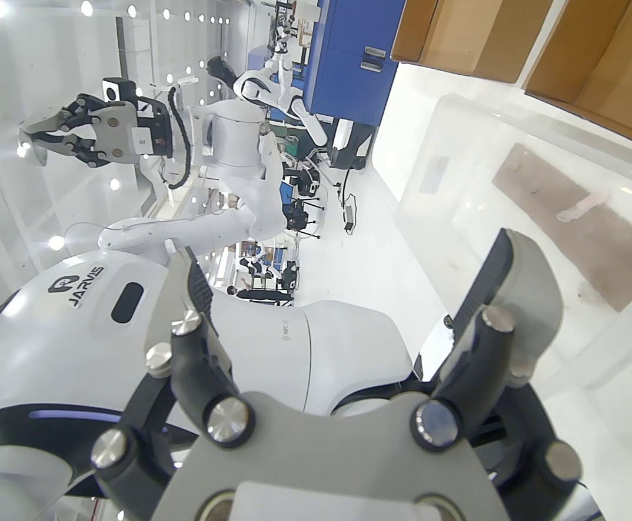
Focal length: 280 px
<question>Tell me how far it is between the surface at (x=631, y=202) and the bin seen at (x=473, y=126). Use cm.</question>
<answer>Approximately 20.9 centimetres</answer>
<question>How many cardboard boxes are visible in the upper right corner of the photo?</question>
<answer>Two</answer>
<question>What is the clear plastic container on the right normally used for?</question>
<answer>Holding or storing items</answer>
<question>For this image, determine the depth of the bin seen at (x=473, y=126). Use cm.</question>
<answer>Approximately 36.2 centimetres</answer>
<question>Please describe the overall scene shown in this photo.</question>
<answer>The photo shows a bright indoor space with robotic equipment, viewed sideways from behind a grey and black gripper. A white robot body and a robotic arm are on the left, with a blue cabinet near the top. Cardboard boxes and a clear plastic container are on the right.</answer>
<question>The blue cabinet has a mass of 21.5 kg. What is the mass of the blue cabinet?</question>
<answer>The blue cabinet has a mass of 21.5 kg.</answer>
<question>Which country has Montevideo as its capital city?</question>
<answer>Uruguay</answer>
